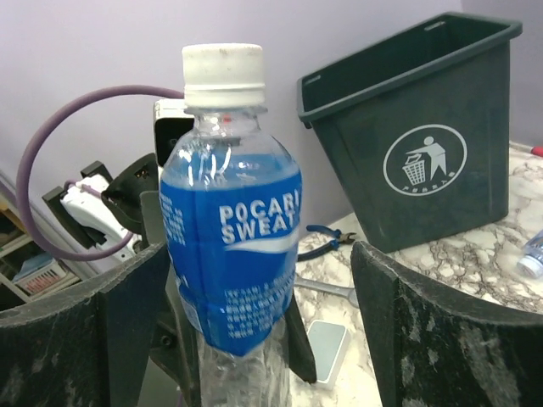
Operator: In pixel coordinates where y counts downward from the top row, which of the white cap at (x=223, y=72) or the bottle at (x=231, y=181) has the smaller y value?
Robot: The white cap.
Operator: Scanning this photo from bottom to top, which of the white cap at (x=223, y=72) or the bottle at (x=231, y=181) do you reach last?
Robot: The white cap.
